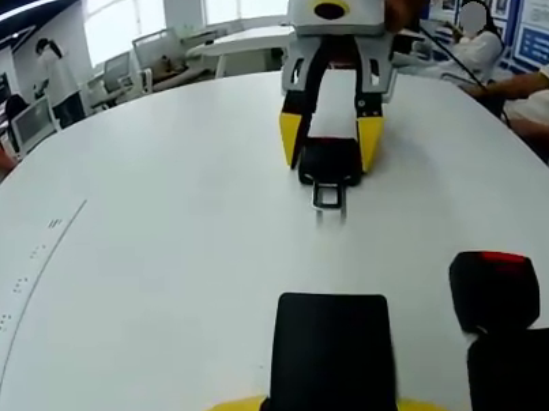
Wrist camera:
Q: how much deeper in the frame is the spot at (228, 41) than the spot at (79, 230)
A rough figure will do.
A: Approx. 1431 mm.
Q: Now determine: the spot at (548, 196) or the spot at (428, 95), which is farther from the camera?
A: The spot at (428, 95).
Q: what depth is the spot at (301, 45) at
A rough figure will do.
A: Approx. 241 mm.
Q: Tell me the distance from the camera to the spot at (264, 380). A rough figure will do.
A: Approx. 118 mm.
